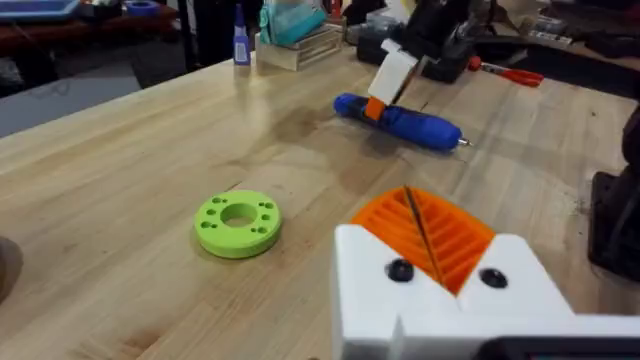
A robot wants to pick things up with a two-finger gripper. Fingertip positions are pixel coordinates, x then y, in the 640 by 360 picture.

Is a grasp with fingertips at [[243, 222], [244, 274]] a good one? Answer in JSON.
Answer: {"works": true}

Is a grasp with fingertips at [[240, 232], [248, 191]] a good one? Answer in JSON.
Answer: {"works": true}

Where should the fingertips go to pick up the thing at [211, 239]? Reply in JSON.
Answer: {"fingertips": [[180, 240], [244, 224]]}

